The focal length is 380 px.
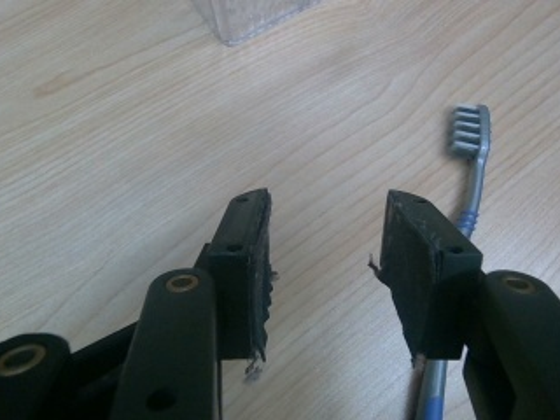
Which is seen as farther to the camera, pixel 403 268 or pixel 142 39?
pixel 142 39

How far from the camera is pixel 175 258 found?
0.170 m

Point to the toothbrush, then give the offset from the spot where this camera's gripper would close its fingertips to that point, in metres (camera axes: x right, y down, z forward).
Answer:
(471, 188), offset (0.076, -0.018, 0.061)

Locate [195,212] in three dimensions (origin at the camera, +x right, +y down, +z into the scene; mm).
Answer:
(-39, 1, 175)

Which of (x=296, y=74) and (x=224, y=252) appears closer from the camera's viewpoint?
(x=224, y=252)

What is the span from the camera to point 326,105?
0.625ft

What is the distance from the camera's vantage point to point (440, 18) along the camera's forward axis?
0.206 meters

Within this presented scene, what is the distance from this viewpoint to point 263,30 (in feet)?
0.655

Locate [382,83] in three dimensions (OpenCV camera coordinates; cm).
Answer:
(5.3, -6.6, 19.4)

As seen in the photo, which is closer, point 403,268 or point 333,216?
point 403,268

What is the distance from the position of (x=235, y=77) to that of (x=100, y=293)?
0.120 m

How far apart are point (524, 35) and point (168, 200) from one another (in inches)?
8.26

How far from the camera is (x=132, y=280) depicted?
0.547 ft

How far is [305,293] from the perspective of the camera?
167 mm

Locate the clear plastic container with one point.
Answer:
(249, 18)

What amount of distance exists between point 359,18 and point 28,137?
17.8 cm

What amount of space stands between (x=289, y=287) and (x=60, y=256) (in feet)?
0.333

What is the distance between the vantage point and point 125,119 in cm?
18.6

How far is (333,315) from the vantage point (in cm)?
16.5
